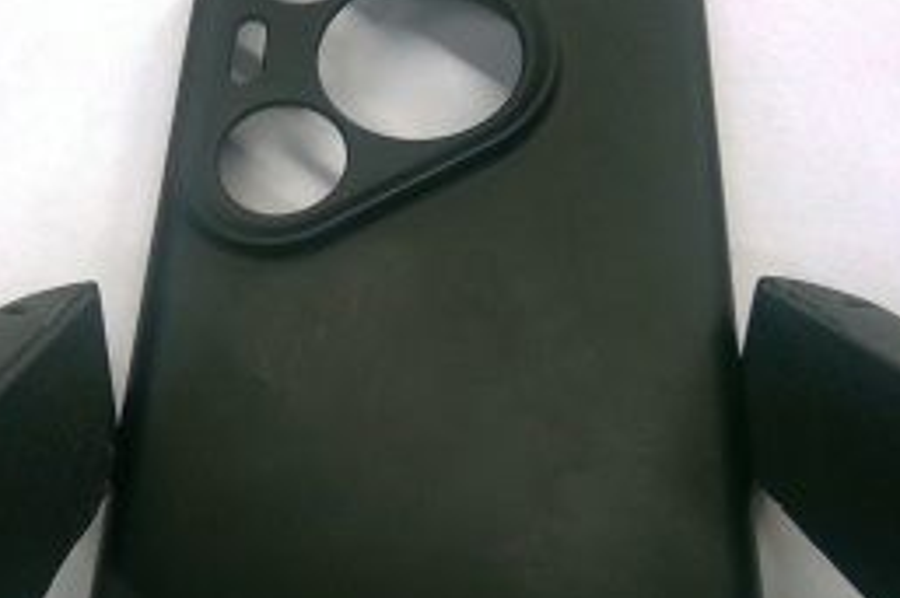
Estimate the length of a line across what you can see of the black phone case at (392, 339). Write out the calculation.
Real span: about 6.9 cm
Opposite edges: (138, 339), (733, 339)
Span in the image = 733 - 138 = 595 px
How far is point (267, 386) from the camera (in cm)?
8.7
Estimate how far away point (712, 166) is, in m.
0.10
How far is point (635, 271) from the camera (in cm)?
9.0
